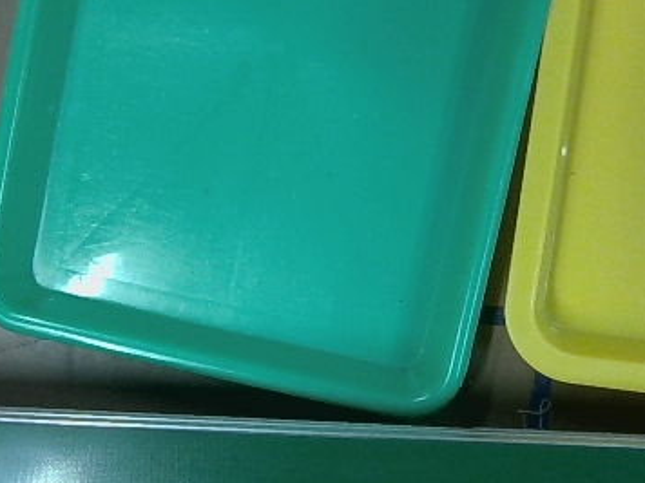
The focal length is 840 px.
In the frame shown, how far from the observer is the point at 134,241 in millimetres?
442

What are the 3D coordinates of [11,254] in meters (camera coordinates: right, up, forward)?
(-0.158, -0.007, 0.433)

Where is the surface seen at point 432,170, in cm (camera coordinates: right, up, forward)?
(5.6, 3.6, 43.2)

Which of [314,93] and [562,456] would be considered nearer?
[562,456]

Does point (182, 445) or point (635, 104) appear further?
point (635, 104)

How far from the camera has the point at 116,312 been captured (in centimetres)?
43.9

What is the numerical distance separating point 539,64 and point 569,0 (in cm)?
3.2

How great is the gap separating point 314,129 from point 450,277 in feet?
0.337

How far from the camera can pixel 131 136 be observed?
441mm

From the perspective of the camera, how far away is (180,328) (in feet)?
1.428

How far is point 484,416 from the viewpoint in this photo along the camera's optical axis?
0.436m

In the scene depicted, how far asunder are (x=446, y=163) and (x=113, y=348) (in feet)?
0.628

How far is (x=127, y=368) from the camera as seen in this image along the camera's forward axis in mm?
447

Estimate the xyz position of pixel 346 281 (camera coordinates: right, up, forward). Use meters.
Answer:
(0.013, -0.021, 0.436)

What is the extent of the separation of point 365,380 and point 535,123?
150 mm

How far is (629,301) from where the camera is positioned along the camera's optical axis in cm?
42.8

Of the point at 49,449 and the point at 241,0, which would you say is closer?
the point at 49,449

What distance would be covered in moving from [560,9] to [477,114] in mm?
61

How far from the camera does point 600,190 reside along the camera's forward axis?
428 millimetres

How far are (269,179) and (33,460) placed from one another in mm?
177

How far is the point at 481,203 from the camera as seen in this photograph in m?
0.410
